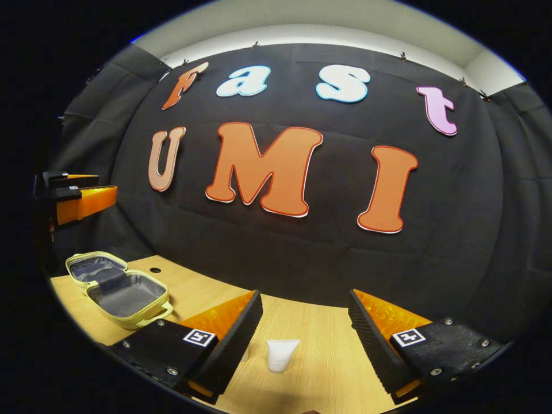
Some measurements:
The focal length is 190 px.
pixel (229, 279) depth: 68.8 centimeters
pixel (304, 164) depth: 55.4 centimeters
pixel (304, 164) to pixel (342, 312) dist: 62.2 centimeters
